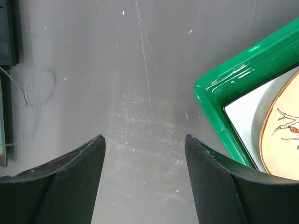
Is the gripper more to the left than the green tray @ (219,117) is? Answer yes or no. yes
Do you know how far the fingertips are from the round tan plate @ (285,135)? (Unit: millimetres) 170 millimetres
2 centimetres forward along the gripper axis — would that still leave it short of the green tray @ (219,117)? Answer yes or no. yes
